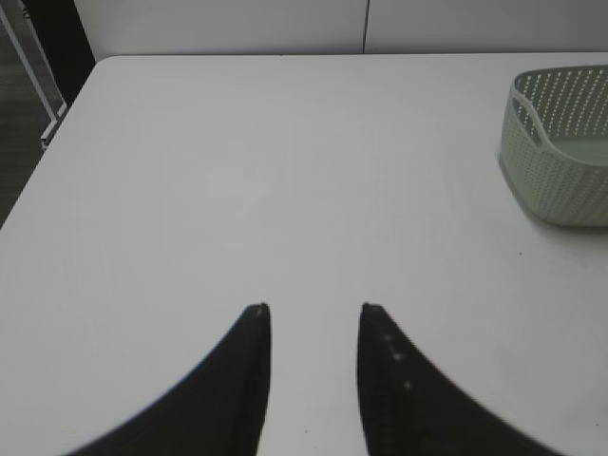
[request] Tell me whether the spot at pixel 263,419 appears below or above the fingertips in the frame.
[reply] below
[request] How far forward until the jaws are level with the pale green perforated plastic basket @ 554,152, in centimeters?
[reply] 27.9
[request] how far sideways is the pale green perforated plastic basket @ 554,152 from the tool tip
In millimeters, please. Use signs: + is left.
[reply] -200
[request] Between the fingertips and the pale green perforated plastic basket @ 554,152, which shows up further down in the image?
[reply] the fingertips
